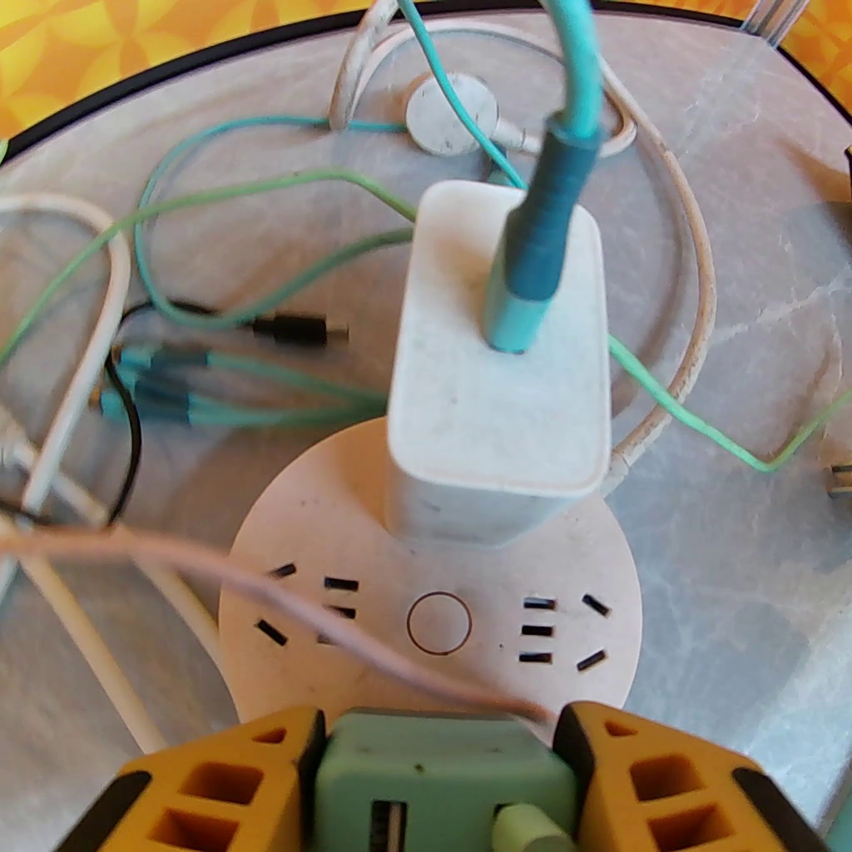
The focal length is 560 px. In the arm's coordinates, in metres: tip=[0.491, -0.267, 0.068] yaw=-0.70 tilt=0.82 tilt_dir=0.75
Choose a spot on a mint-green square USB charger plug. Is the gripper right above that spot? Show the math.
Mint-green square USB charger plug: at (443, 778)
Going straight down, the gripper lands at: (392, 697)
Error right in the image ≈ 0.004 m
Error up in the image ≈ -0.009 m
Image right, in the arm's axes = (cos(yaw), sin(yaw)) = (cos(-0.70), sin(-0.70)) = (0.765, -0.644)
Image up, in the arm's axes = (-sin(yaw), cos(yaw)) = (0.644, 0.765)
Move = error right * image right + error up * image up = 0.004 * (0.765, -0.644) + (-0.009) * (0.644, 0.765) = (-0.003, -0.009) m
Target = tip + move = (0.491, -0.267) + (-0.003, -0.009) = (0.488, -0.276) m
Distance to move = sqrt((-0.003)^2 + (-0.009)^2) = 0.009 m
Lined up (within 0.02 m)? 0.009 < 0.02, so yes
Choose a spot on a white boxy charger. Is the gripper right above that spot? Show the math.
White boxy charger: at (497, 400)
Going straight down, the gripper lands at: (392, 697)
Error right in the image ≈ 0.010 m
Error up in the image ≈ 0.044 m
Image right, in the arm's axes = (cos(yaw), sin(yaw)) = (cos(-0.70), sin(-0.70)) = (0.765, -0.644)
Image up, in the arm's axes = (-sin(yaw), cos(yaw)) = (0.644, 0.765)
Move = error right * image right + error up * image up = 0.010 * (0.765, -0.644) + 0.044 * (0.644, 0.765) = (0.036, 0.027) m
Target = tip + move = (0.491, -0.267) + (0.036, 0.027) = (0.527, -0.240) m
Distance to move = sqrt(0.036^2 + 0.027^2) = 0.045 m
Lined up (within 0.02 m)? 0.045 >= 0.02, so no
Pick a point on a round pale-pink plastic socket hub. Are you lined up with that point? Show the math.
Round pale-pink plastic socket hub: at (309, 533)
Going straight down, the gripper lands at: (392, 697)
Error right in the image ≈ -0.016 m
Error up in the image ≈ 0.035 m
Image right, in the arm's axes = (cos(yaw), sin(yaw)) = (cos(-0.70), sin(-0.70)) = (0.765, -0.644)
Image up, in the arm's axes = (-sin(yaw), cos(yaw)) = (0.644, 0.765)
Move = error right * image right + error up * image up = -0.016 * (0.765, -0.644) + 0.035 * (0.644, 0.765) = (0.010, 0.037) m
Target = tip + move = (0.491, -0.267) + (0.010, 0.037) = (0.501, -0.230) m
Distance to move = sqrt(0.010^2 + 0.037^2) = 0.038 m
Lined up (within 0.02 m)? 0.038 >= 0.02, so no
